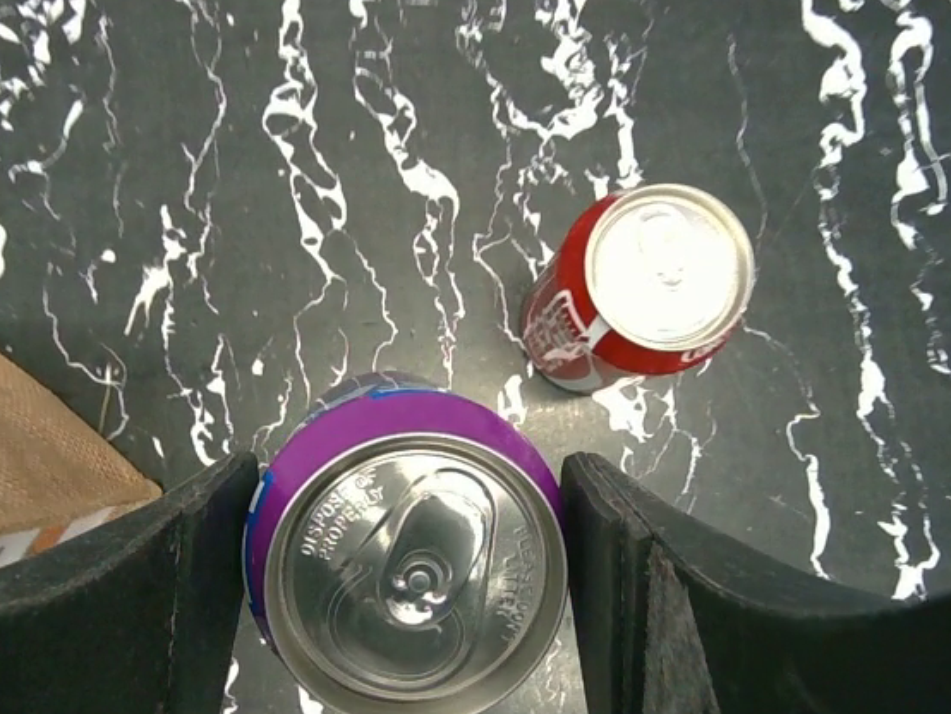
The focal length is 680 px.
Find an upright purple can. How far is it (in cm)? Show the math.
Location: (400, 598)
Opposite edges: (348, 713), (466, 398)
Apparent span = √((466 - 348)² + (713 - 398)²) = 336 px
Physical span ≈ 6.1 cm
Distance from the camera = focal length × physical span / apparent span = 680 × 6.1 / 336 = 12.3 cm
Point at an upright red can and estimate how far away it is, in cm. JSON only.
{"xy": [649, 289], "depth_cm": 21.2}
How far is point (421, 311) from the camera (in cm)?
32.4
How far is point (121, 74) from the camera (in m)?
0.33
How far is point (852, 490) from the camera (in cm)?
32.4
